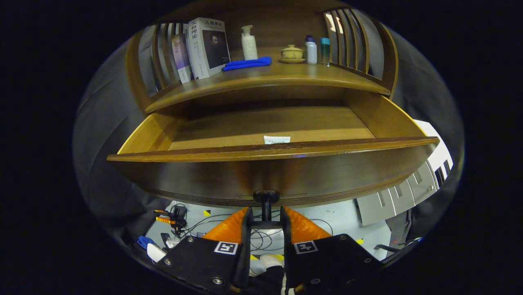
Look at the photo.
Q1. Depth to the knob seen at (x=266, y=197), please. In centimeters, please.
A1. 11.5 centimeters

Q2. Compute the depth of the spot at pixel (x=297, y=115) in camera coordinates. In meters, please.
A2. 0.294 meters

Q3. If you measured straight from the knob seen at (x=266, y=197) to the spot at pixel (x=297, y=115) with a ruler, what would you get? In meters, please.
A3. 0.241 meters

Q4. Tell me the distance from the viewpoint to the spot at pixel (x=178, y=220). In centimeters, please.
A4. 64.3 centimeters

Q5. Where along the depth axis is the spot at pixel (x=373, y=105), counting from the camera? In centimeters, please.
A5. 20.1 centimeters

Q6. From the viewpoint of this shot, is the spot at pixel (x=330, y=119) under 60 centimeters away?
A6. yes

